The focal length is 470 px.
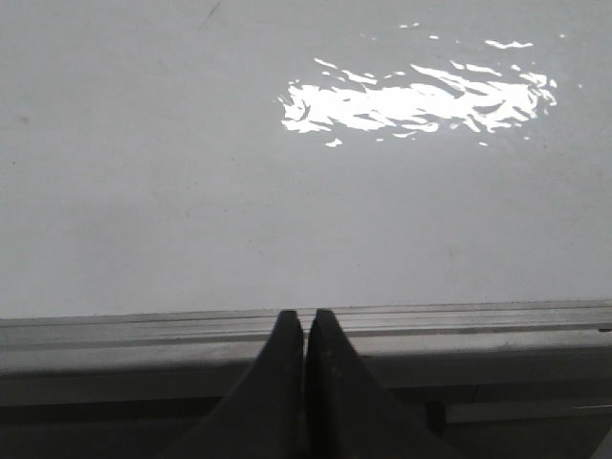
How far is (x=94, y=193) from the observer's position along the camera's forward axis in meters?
0.184

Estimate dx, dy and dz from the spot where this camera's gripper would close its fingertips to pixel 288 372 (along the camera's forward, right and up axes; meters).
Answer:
(-0.033, -0.003, 0.004)

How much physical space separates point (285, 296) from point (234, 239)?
0.098 ft

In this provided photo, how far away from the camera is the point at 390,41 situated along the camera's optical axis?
0.666 ft

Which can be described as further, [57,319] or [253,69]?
[253,69]

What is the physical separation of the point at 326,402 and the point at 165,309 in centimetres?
11.3

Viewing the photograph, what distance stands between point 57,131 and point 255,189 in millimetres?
82

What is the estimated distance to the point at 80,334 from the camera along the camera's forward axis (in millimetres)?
174

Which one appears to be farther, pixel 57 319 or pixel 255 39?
pixel 255 39

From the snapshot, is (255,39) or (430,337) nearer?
(430,337)

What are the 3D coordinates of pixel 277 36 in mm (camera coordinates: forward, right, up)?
(201, -12, 74)

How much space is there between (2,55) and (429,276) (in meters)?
0.193

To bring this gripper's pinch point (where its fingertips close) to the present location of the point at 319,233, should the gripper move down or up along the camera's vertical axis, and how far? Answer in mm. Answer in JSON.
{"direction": "up", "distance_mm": 24}

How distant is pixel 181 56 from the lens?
0.197m

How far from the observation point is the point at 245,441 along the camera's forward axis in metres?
0.063

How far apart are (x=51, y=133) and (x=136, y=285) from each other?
0.230 ft

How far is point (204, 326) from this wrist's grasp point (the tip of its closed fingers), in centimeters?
7.1

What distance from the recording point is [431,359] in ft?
0.575

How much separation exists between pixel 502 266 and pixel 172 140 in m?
0.141

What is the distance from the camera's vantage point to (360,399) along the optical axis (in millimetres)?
76

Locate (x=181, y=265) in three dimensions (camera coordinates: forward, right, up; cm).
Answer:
(18.1, -4.8, -2.1)

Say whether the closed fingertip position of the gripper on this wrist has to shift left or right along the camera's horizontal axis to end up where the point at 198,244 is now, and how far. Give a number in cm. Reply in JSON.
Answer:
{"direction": "left", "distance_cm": 4.1}

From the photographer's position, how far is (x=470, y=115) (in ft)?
0.655

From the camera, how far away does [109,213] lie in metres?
0.183

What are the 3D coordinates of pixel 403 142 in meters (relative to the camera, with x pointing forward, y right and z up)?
(0.196, 0.040, 0.028)
